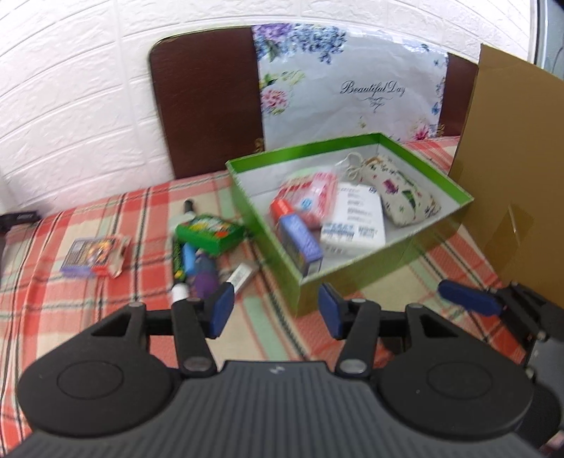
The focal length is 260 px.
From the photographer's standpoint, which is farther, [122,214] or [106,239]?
[122,214]

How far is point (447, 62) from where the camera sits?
17.27 inches

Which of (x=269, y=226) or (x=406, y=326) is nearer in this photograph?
(x=406, y=326)

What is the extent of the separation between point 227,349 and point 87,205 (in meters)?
0.376

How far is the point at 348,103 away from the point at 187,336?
491mm

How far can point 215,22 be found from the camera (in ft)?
1.002

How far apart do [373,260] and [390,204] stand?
0.119m

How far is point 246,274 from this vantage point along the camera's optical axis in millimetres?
263

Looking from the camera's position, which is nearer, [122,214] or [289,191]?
[289,191]

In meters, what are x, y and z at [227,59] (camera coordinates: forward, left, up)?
(0.339, 0.073, 0.255)

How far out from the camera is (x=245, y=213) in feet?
1.031

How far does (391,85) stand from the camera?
445 mm

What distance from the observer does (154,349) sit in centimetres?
22.0

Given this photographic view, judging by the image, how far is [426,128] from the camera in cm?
54.8

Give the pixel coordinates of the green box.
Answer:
(268,226)

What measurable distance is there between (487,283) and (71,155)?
0.674 meters

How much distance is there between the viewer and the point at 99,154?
372 millimetres

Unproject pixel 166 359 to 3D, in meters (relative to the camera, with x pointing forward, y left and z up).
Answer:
(0.214, 0.103, -0.126)
